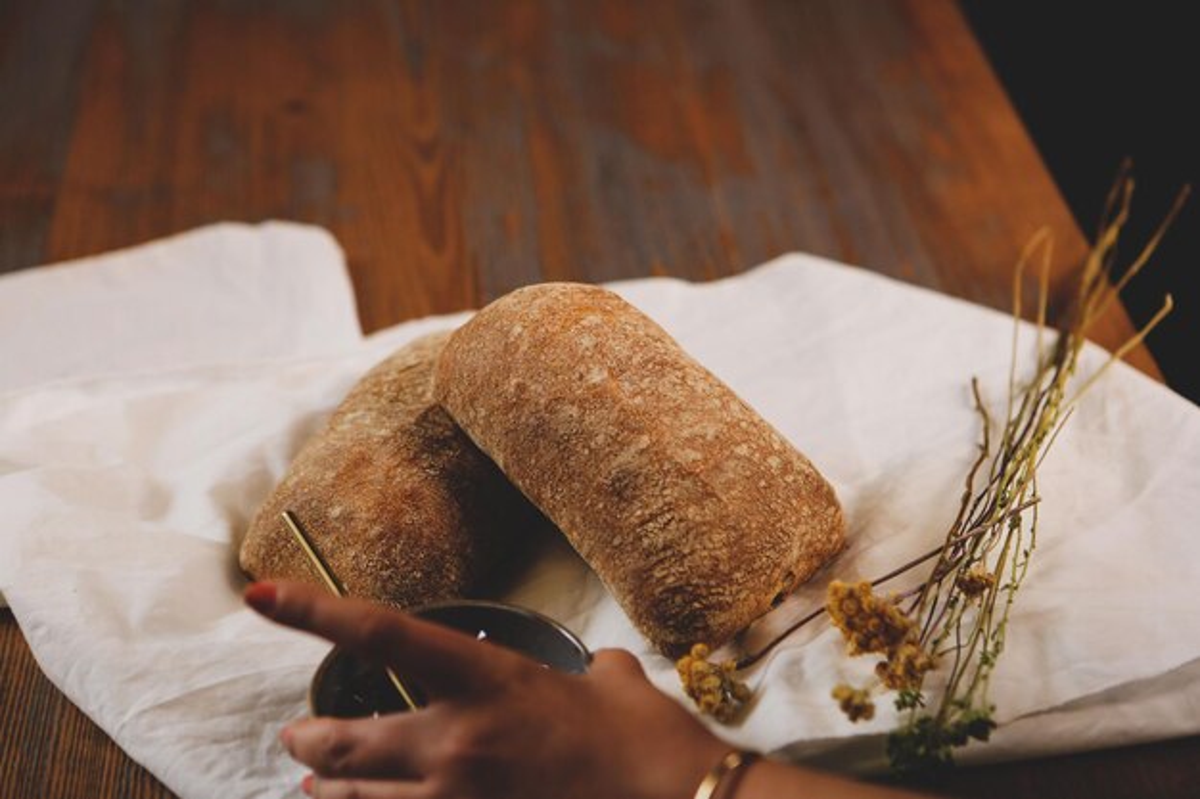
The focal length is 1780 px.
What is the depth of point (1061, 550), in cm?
74.4
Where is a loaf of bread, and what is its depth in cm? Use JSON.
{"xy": [639, 460], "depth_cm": 70.3}
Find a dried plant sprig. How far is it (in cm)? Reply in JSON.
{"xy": [1009, 537], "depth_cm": 69.1}
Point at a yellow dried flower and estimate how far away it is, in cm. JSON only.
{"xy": [867, 617], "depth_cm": 63.8}
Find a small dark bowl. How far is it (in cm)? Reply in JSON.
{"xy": [464, 616], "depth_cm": 68.5}
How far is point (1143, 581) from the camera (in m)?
0.727
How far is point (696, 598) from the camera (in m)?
0.696
